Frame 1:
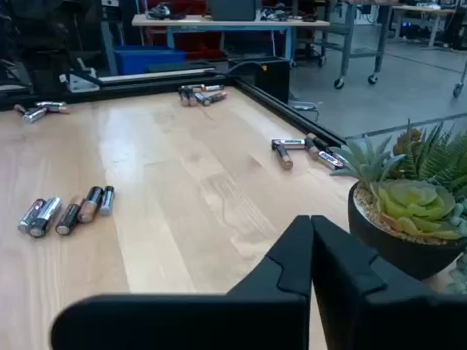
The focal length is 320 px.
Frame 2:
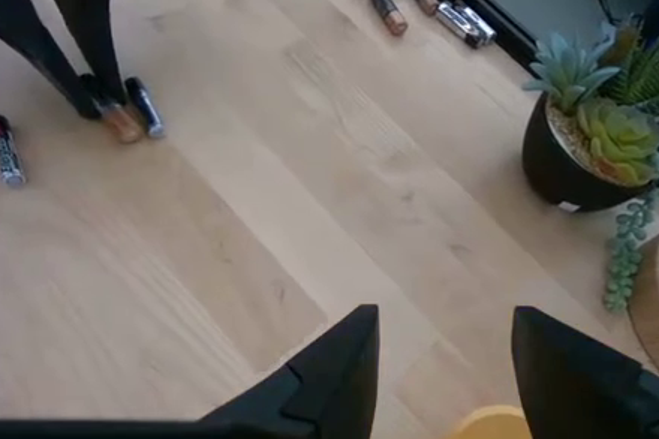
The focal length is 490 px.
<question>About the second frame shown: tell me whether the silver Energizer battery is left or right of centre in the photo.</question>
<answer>right</answer>
